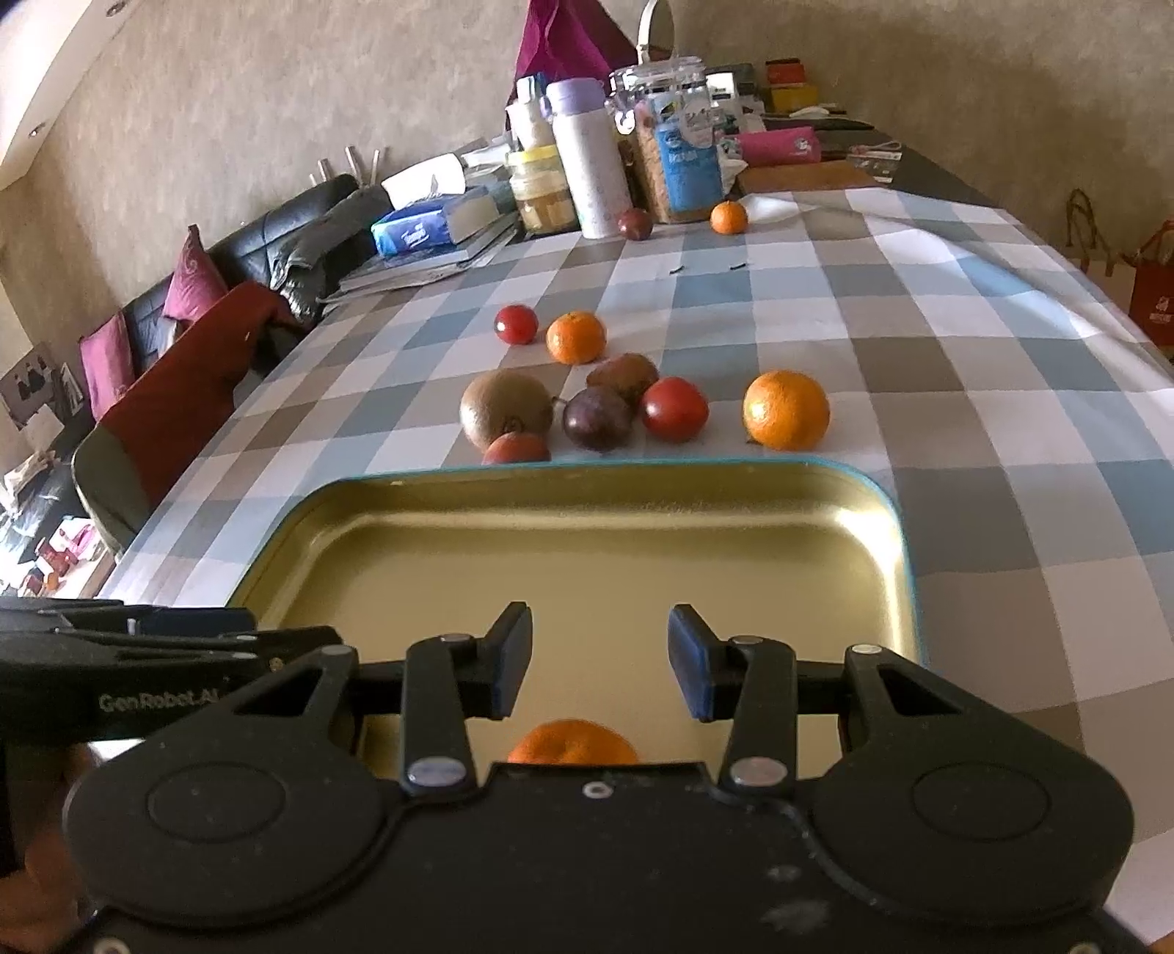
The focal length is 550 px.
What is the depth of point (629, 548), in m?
0.249
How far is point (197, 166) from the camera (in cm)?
167.1
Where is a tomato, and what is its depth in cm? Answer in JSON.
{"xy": [674, 412], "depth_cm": 28.3}
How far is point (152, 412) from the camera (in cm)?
49.1
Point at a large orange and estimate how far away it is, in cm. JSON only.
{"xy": [577, 339], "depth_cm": 36.9}
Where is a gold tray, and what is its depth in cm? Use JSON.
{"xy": [792, 551], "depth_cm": 22.4}
